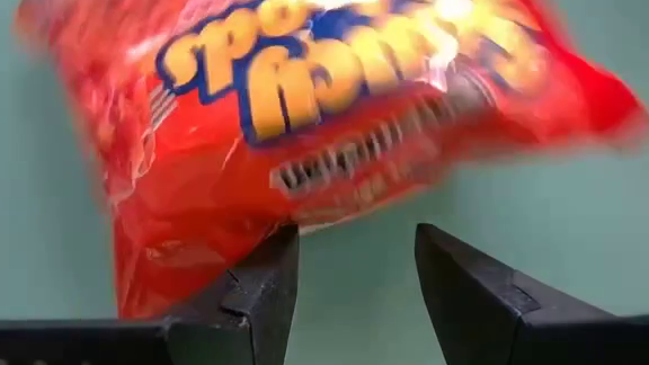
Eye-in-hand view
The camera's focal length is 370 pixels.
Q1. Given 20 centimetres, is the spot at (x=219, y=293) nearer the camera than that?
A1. yes

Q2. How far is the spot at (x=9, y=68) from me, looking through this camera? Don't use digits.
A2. fourteen centimetres

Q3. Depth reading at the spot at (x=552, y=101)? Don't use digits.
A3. seven centimetres

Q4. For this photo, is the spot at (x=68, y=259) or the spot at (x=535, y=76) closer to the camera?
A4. the spot at (x=535, y=76)

